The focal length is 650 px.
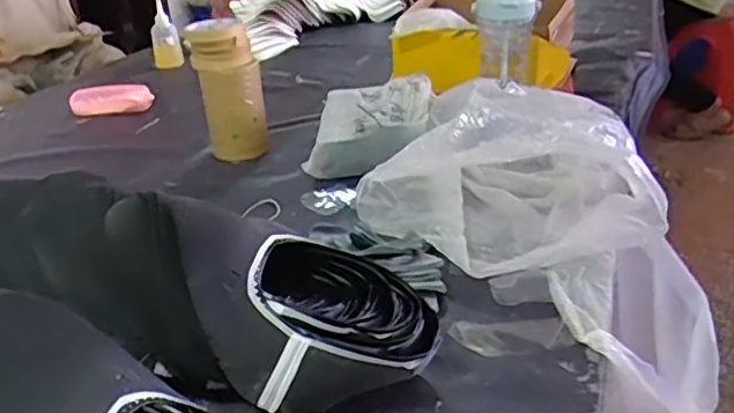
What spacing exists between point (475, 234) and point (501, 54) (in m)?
0.378

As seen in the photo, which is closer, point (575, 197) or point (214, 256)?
point (214, 256)

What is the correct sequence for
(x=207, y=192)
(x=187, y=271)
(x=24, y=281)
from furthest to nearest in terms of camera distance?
1. (x=207, y=192)
2. (x=24, y=281)
3. (x=187, y=271)

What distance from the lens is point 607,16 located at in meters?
1.458

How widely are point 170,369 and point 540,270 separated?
382mm

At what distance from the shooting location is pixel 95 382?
40.0cm

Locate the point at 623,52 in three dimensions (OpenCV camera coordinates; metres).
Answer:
(0.508, -0.304, 1.290)

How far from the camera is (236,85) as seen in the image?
0.948 m

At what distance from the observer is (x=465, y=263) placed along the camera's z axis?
66.0 cm

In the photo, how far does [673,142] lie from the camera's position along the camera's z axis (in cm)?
253.5

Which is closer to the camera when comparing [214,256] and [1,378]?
[1,378]

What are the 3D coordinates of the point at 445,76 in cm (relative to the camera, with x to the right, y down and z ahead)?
(14.3, -23.5, 118.1)

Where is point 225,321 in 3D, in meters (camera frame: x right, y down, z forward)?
(-0.105, 0.086, 0.486)

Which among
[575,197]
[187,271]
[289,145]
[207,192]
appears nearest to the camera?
[187,271]

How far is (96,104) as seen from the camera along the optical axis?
120.2 cm

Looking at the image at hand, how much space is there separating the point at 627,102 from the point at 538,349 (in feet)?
2.295

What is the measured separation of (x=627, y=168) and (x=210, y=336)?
1.439 feet

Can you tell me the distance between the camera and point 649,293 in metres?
0.802

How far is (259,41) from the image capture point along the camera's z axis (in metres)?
1.501

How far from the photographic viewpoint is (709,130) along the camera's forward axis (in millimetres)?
2622

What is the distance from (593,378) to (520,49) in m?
0.564

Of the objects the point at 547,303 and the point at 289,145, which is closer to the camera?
the point at 547,303

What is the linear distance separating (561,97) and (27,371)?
2.202ft
